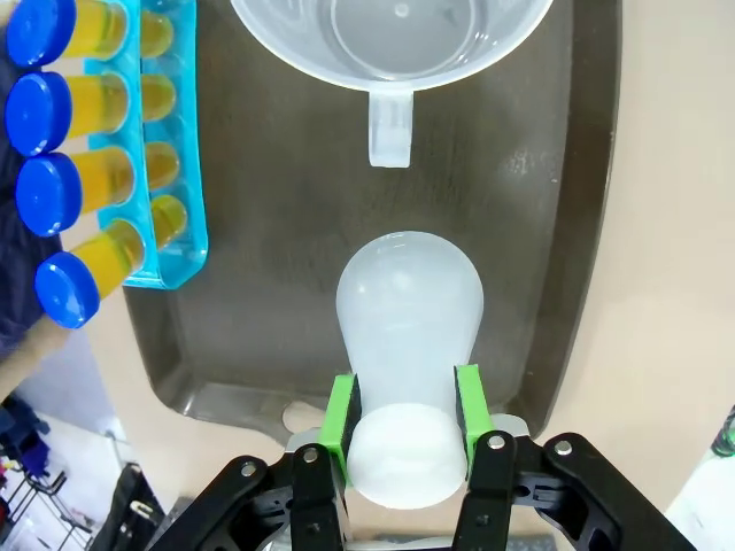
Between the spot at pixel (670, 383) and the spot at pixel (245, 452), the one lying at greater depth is the spot at pixel (245, 452).
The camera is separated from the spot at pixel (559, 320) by 23.4 centimeters.
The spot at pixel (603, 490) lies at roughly 7.7 centimeters from the camera.
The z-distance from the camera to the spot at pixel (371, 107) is 11.8 centimeters.
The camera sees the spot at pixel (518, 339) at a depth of 26.1 centimeters.
